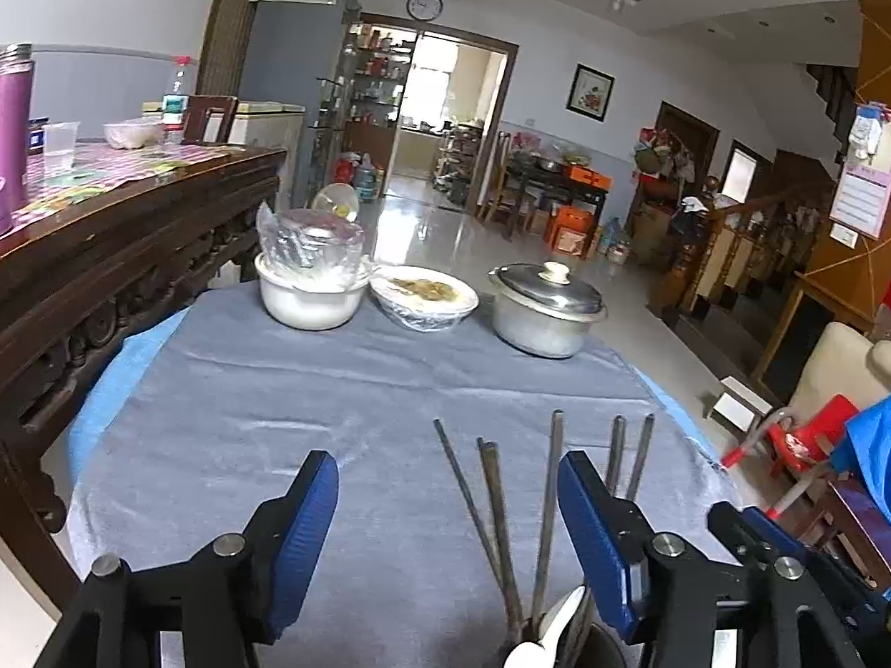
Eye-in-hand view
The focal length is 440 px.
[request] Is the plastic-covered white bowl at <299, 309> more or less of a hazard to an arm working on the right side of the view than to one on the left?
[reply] less
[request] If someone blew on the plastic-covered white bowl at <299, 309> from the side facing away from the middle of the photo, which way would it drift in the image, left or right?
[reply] right
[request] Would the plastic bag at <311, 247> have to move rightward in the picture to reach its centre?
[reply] yes
